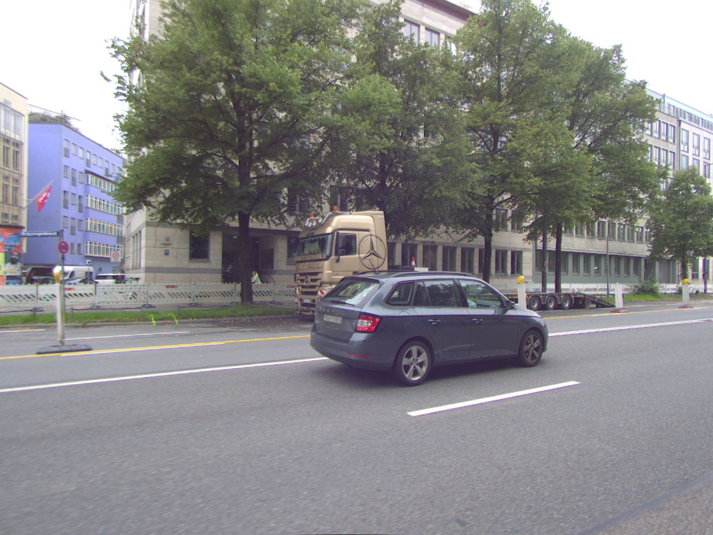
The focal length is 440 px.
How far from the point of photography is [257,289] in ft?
78.8

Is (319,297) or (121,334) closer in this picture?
(319,297)

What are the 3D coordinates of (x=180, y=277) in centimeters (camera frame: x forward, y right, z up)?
(2355, -950, -52)

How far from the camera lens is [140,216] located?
23674 millimetres

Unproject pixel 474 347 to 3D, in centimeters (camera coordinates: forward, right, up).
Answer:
(641, 172, -113)

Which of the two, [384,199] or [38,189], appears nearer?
[384,199]

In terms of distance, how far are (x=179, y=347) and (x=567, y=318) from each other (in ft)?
40.6

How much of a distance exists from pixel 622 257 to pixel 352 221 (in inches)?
1762

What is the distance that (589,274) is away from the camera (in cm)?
4447

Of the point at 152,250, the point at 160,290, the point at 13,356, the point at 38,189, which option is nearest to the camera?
the point at 13,356

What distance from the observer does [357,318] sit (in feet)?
17.1

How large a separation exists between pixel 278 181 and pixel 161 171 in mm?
4297

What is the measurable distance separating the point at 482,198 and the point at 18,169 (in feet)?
147

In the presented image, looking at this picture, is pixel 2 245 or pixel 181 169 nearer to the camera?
pixel 181 169

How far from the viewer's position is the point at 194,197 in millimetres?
20225

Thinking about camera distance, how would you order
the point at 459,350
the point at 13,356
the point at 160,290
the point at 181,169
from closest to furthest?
the point at 459,350, the point at 13,356, the point at 181,169, the point at 160,290

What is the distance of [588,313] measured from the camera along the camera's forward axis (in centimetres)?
1685

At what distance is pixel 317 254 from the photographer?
14.5m

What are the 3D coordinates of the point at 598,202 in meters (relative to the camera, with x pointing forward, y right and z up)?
(26.51, 14.49, 3.75)

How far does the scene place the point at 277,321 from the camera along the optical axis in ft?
16.5

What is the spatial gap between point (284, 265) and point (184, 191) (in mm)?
9404

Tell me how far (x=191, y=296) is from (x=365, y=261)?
11.2 meters

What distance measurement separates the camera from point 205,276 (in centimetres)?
2428
